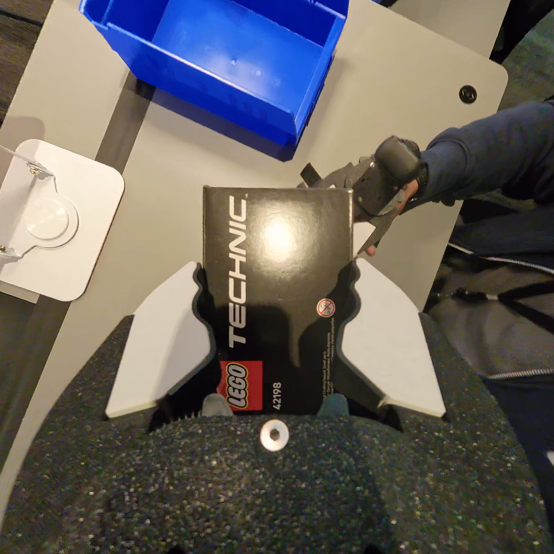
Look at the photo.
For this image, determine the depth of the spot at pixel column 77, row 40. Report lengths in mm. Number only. 372
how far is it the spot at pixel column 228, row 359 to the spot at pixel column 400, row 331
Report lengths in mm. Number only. 94
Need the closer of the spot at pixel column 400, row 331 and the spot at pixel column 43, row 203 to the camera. spot at pixel column 400, row 331
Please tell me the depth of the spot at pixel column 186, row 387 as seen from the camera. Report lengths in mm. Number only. 65
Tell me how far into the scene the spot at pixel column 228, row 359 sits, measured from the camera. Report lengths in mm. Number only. 134
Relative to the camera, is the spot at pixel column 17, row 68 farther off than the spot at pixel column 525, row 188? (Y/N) Y
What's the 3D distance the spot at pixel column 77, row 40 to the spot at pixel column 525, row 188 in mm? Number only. 752
